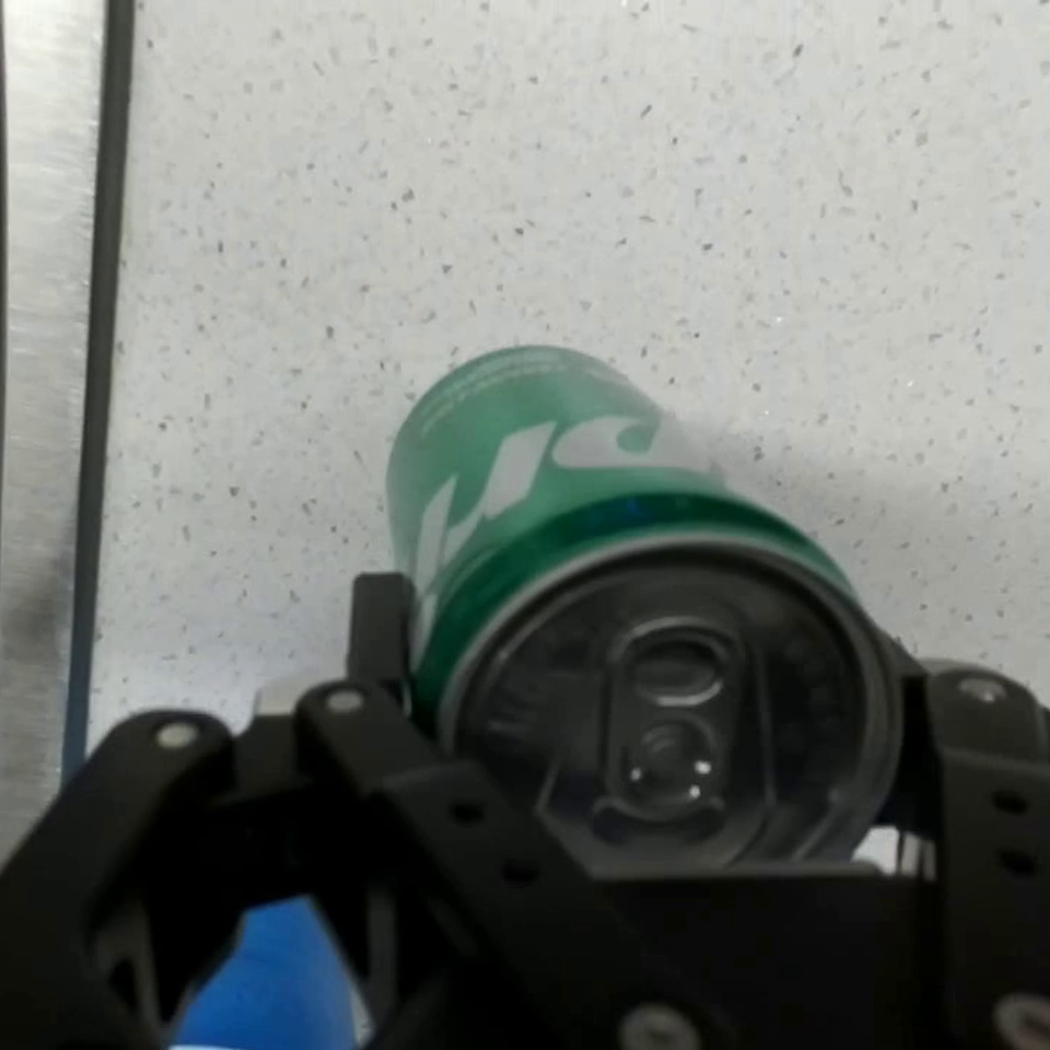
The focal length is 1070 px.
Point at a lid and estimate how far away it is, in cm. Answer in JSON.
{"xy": [678, 712], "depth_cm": 12.5}
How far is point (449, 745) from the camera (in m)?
0.123
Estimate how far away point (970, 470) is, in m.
0.304
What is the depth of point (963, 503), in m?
0.308
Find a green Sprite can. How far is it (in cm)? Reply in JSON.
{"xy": [652, 658], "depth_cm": 12.4}
